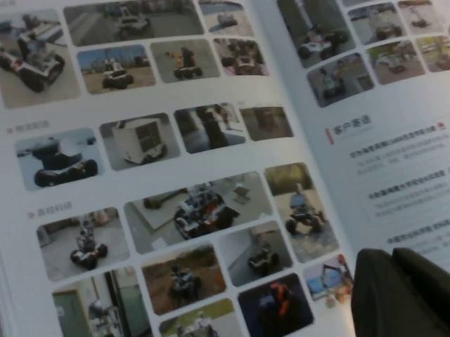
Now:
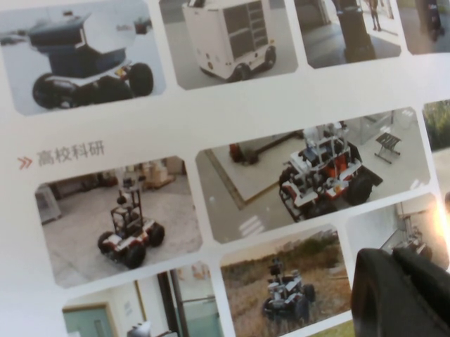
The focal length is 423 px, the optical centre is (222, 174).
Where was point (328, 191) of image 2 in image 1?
[204, 221]
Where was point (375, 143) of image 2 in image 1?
[232, 193]
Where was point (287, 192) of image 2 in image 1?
[180, 223]
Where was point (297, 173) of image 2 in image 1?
[184, 212]
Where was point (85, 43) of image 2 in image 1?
[60, 152]
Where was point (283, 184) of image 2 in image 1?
[177, 219]
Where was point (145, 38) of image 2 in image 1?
[92, 146]
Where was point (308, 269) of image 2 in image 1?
[195, 267]
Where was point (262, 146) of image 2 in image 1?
[162, 198]
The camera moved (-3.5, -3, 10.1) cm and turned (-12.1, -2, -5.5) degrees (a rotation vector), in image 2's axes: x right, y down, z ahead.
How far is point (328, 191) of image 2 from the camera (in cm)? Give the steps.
Match in image 1: (204, 221)
Lens distortion: small
Corrected for the turn = (204, 221) rotated by (12.1, 2, 5.5) degrees = (219, 130)
Disparity in x = 219 - 328 = -109 px
Pixels from centre = 219 - 222 = -3 px
Depth = (focal length × move right - pixels from centre × move ahead) / disparity = (423 × (-3.5) - (-3) × 10.1) / (-109) = (-1480.5 - (-30.3)) / (-109) = -1450.2 / (-109) = 13.3 cm
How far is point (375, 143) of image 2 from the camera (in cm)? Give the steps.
Match in image 1: (232, 193)
Lens distortion: small
Corrected for the turn = (232, 193) rotated by (12.1, 2, 5.5) degrees = (249, 105)
Disparity in x = 249 - 375 = -126 px
Pixels from centre = 249 - 222 = 27 px
Depth = (focal length × move right - pixels from centre × move ahead) / disparity = (423 × (-3.5) - 27 × 10.1) / (-126) = (-1480.5 - 272.7) / (-126) = -1753.2 / (-126) = 13.9 cm
